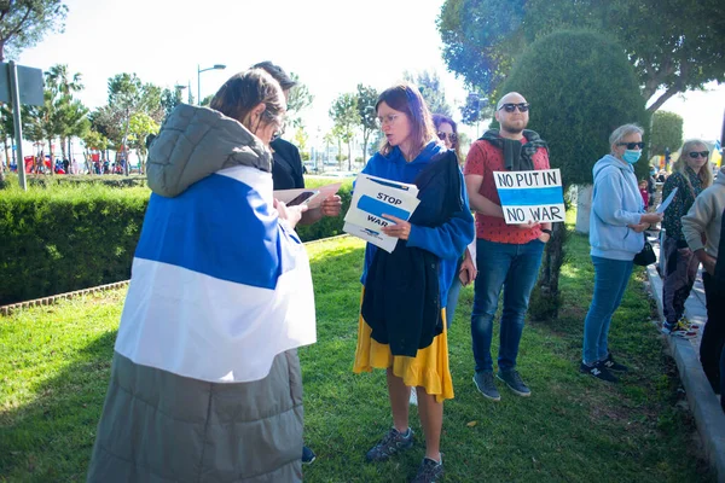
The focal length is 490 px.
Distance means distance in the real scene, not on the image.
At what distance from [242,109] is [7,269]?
5279 millimetres

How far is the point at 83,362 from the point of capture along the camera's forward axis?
422 centimetres

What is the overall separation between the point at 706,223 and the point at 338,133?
49.7 m

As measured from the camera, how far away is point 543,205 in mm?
3768

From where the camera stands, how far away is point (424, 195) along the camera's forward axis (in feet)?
8.48

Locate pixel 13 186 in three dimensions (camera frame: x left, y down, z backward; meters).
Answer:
(4.73, -0.75, -6.62)

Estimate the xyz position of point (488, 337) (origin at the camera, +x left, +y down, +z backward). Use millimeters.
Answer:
(-1008, 767, -3891)

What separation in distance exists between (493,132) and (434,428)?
2.35 metres

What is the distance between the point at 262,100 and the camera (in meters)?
1.83

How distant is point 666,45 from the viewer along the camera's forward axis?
1240 cm

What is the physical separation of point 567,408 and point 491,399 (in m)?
0.58

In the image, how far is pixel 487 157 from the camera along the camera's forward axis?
12.5 feet

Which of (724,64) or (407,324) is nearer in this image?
(407,324)

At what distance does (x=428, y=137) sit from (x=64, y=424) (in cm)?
300

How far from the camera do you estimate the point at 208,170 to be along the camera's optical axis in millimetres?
1605

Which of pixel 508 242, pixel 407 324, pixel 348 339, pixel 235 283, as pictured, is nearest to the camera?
pixel 235 283

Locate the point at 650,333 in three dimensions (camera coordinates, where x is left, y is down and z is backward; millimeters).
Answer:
(-3319, 1065, -5613)

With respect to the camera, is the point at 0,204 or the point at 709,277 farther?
the point at 0,204

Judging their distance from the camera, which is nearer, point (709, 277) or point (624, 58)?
point (709, 277)

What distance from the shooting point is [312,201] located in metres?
2.43

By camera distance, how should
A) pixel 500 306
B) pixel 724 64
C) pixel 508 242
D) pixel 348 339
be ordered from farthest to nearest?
pixel 724 64, pixel 500 306, pixel 348 339, pixel 508 242

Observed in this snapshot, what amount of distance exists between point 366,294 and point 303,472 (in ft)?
3.69

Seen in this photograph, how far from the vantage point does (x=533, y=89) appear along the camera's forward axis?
550 cm
